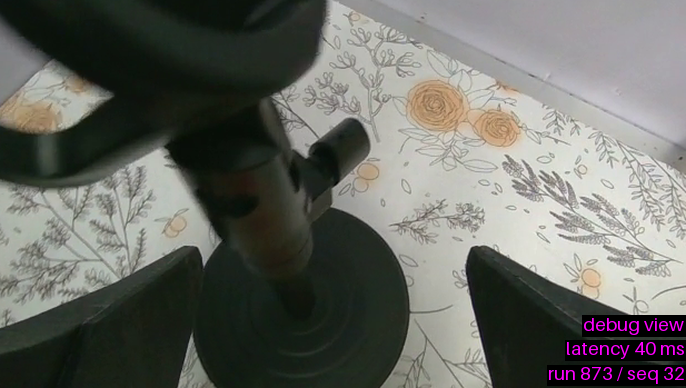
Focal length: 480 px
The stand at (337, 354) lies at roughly 23 centimeters from the camera.
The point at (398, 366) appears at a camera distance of 24 centimeters.
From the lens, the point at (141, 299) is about 10 centimeters away.
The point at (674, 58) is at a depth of 26 centimeters.
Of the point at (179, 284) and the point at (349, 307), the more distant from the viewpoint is the point at (349, 307).
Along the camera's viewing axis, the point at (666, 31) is 25 centimeters out.
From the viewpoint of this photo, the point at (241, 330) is 23 centimeters away.
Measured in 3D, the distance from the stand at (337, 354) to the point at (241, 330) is 5 centimeters.
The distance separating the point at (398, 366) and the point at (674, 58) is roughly 22 centimeters.
